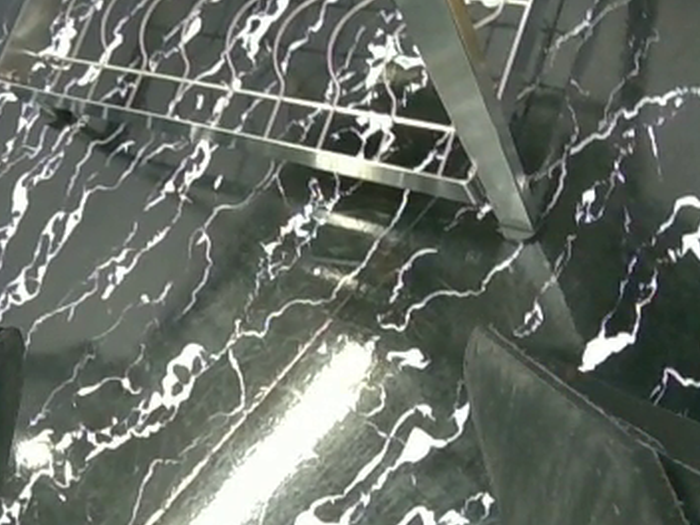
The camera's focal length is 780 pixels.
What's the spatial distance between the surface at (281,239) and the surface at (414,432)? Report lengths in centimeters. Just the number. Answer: 14.8
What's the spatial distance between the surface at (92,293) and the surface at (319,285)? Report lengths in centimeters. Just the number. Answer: 17.4
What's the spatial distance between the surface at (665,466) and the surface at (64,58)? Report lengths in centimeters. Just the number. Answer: 62.2
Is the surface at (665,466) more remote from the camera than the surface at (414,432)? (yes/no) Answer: No.
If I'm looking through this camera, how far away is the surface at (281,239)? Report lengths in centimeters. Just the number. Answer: 50.2
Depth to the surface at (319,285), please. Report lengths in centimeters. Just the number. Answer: 48.4
